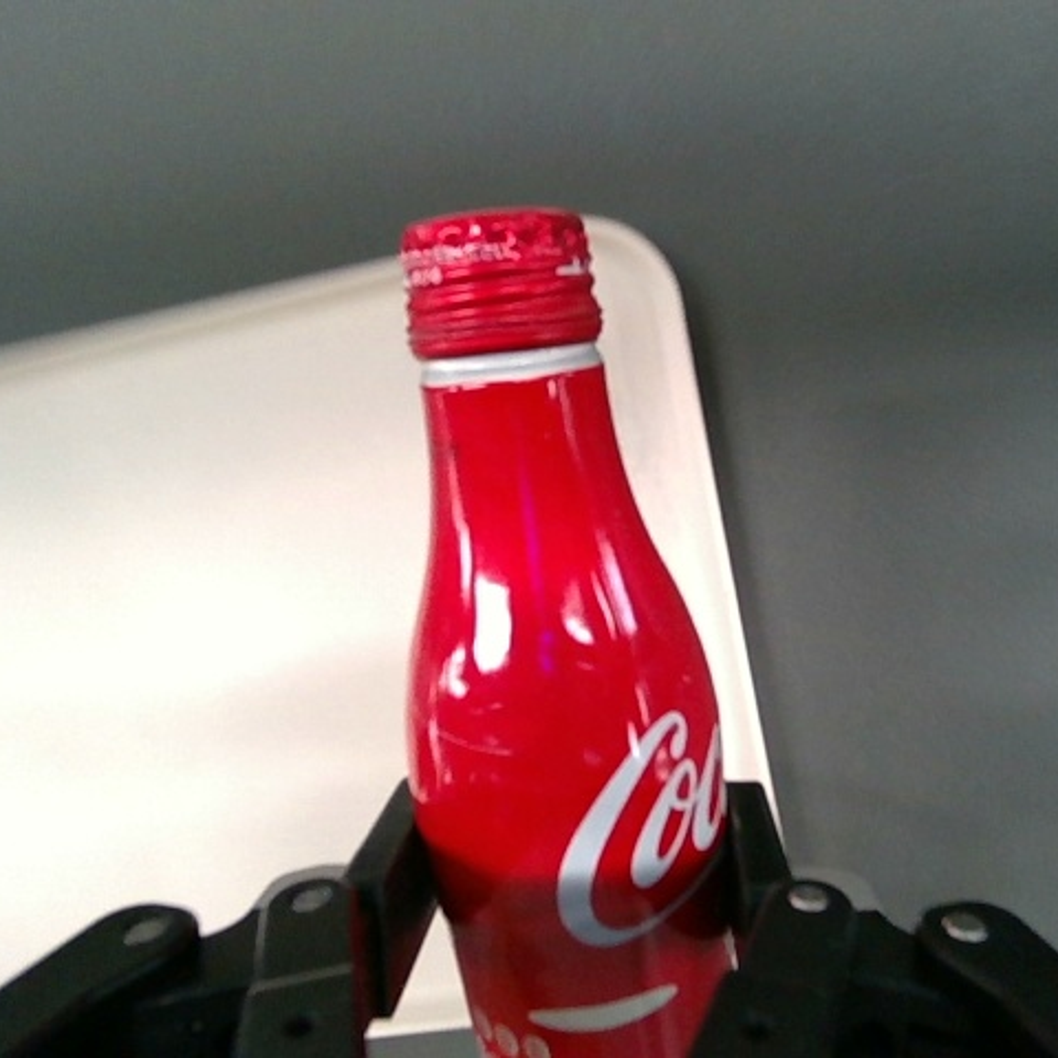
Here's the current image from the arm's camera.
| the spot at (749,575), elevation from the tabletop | 0mm. |
